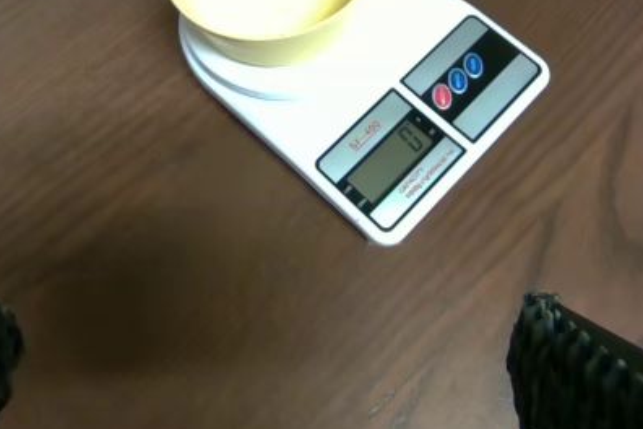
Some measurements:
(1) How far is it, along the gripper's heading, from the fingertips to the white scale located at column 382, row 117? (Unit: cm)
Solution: approximately 20.8 cm
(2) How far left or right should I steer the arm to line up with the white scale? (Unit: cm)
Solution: 6.5 cm to the right
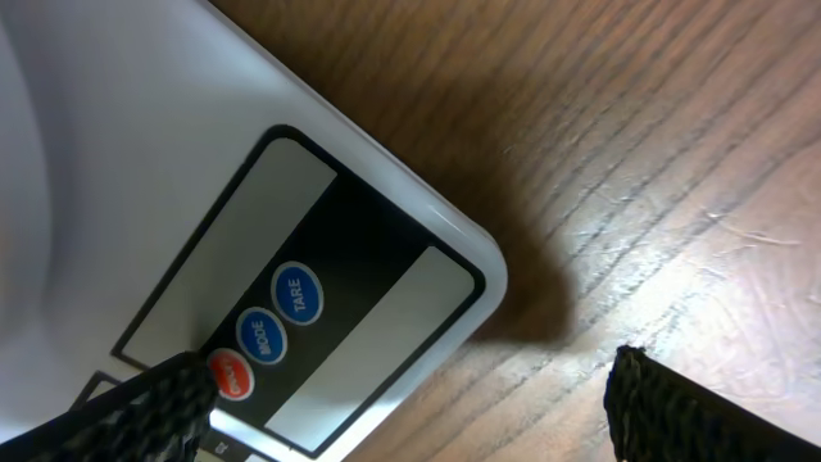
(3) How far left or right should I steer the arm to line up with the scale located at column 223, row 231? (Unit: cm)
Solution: 3.7 cm to the left
